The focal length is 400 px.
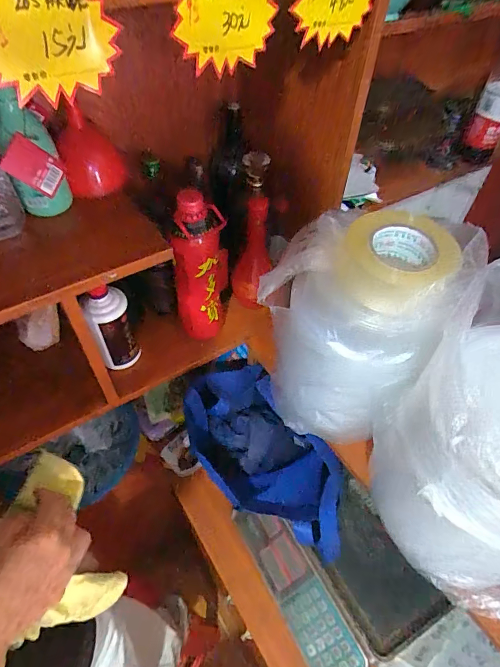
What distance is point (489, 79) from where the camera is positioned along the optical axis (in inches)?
32.64

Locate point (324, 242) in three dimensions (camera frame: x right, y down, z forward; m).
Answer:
(0.096, -0.117, 0.516)

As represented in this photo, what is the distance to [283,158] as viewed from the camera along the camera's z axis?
2.060ft

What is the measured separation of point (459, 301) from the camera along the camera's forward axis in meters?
0.441

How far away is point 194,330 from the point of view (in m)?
0.722

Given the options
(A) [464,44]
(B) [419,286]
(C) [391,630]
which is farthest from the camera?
(A) [464,44]

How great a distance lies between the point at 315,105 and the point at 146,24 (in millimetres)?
221

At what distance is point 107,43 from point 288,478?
2.173 ft

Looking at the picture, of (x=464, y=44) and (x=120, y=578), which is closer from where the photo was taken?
(x=120, y=578)

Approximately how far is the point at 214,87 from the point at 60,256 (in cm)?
33.0

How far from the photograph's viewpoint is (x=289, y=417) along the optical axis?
0.668 m

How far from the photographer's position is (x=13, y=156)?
1.616ft

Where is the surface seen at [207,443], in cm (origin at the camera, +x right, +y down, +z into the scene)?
(-8.1, 21.0, 75.4)

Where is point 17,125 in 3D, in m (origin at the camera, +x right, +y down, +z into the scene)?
(-0.284, -0.254, 0.484)

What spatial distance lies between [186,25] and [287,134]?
24.1 cm

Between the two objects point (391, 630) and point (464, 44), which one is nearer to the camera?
point (391, 630)

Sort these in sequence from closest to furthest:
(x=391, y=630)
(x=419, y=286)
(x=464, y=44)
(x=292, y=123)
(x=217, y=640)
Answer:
(x=419, y=286)
(x=292, y=123)
(x=391, y=630)
(x=464, y=44)
(x=217, y=640)

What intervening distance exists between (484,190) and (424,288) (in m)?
1.007

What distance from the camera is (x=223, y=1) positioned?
1.182 feet

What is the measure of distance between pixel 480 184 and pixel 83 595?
54.35 inches

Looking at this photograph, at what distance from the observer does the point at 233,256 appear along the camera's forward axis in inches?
28.70

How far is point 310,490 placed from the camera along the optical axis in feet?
2.273

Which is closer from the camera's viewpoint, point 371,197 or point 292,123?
point 292,123
